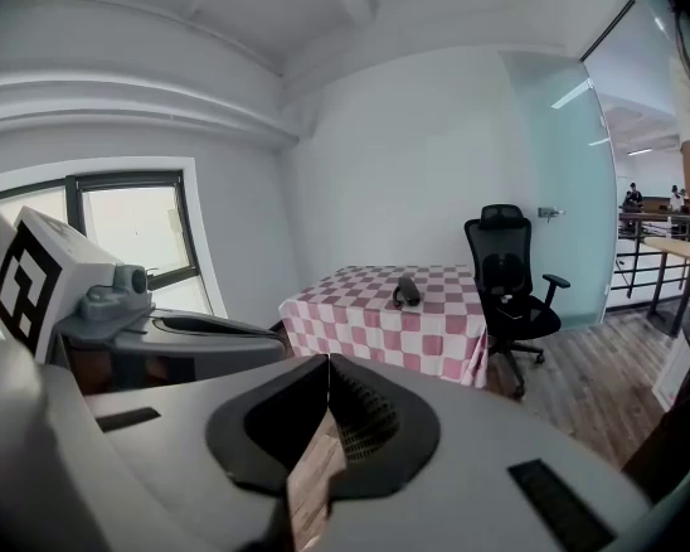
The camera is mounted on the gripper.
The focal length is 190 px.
Let me know the depth of point (480, 275). Use feet. Leave out the unit.
4.1
the depth at point (190, 330)? Use feet. Leave out the unit.
0.4
From where this photo was taken, how far away is point (433, 127)? Use feet. Leave out the unit.
4.0
What's the z-distance of point (353, 224) from the camera? Use feet. Leave out the unit.
5.8
Camera distance of point (161, 258)? Use feet. Leave out the unit.
3.8
